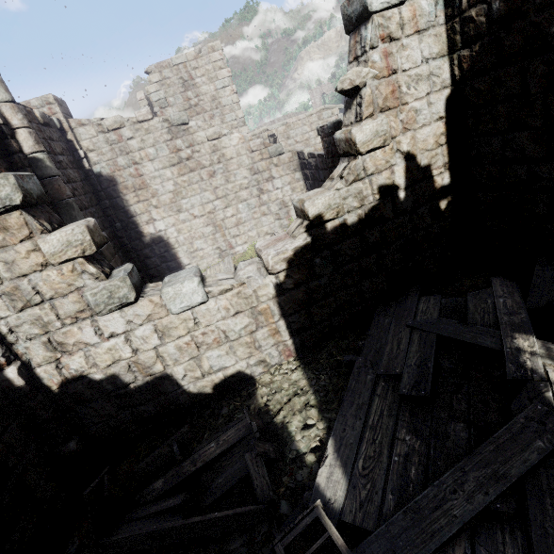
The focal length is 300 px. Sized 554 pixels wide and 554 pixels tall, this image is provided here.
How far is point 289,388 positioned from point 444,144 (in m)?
5.39

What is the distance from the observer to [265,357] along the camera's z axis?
5945 mm

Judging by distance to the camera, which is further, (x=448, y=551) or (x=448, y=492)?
(x=448, y=492)

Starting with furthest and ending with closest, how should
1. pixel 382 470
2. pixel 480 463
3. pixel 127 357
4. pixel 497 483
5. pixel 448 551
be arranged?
pixel 127 357, pixel 382 470, pixel 480 463, pixel 497 483, pixel 448 551

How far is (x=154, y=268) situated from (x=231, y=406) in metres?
9.96

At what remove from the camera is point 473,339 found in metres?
4.44

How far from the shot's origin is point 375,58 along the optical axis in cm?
488

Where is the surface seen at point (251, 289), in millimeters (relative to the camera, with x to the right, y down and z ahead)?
(-467, 230, 5428)

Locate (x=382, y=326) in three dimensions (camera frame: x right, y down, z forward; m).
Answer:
(1.95, 0.92, 5.61)

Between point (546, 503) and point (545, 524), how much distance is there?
169mm

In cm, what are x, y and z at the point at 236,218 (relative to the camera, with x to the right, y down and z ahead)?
(-188, -276, 1413)

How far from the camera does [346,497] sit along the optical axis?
10.9 ft

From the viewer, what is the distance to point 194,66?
15928 mm

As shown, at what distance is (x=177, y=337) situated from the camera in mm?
5348

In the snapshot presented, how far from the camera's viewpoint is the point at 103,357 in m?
5.11

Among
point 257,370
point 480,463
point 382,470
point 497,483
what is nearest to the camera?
point 497,483

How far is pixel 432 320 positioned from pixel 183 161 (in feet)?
38.4

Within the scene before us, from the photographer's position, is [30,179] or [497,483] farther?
[30,179]

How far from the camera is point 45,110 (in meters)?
11.0

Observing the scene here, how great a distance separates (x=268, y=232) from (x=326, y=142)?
18.6 ft

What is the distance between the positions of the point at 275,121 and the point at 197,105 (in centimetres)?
2935

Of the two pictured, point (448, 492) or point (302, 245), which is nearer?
point (448, 492)

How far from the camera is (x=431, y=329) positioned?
16.2 feet
